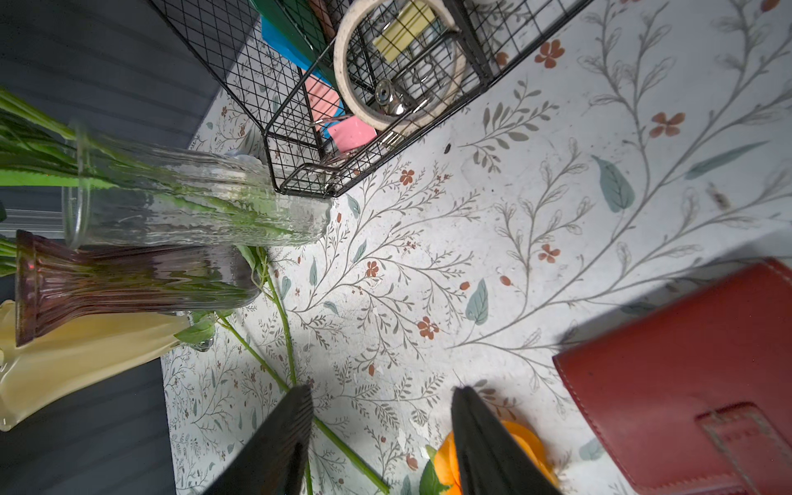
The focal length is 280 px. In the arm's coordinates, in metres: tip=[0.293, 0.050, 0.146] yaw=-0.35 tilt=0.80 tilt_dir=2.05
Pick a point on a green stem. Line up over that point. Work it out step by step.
Green stem: pixel (359, 463)
Spot straight below the gripper: (500, 322)
Error right in the image ≈ -0.140 m
Error up in the image ≈ -0.153 m
Image right, in the arm's axes = (cos(yaw), sin(yaw)) = (cos(-0.35), sin(-0.35)) = (0.939, -0.343)
Image up, in the arm's axes = (-sin(yaw), cos(yaw)) = (0.343, 0.939)
Move = error right × image right + error up × image up = -0.140 × (0.939, -0.343) + (-0.153) × (0.343, 0.939) = (-0.184, -0.096) m
New position = tip + move = (0.293, 0.050) + (-0.184, -0.096) = (0.109, -0.046) m
Length of the move = √((-0.184)² + (-0.096)²) = 0.208 m
Lined up before the move (within 0.02 m)? 0.208 ≥ 0.02, so no
